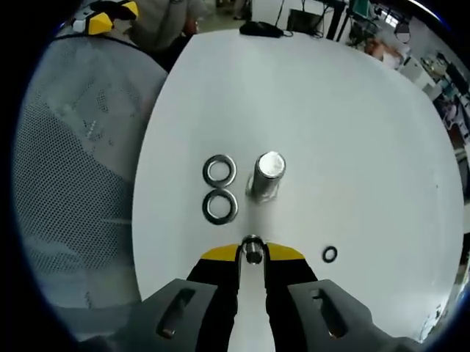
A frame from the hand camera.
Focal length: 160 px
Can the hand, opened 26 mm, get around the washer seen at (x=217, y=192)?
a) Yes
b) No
b
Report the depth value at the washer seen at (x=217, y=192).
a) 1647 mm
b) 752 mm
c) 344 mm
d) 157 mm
d
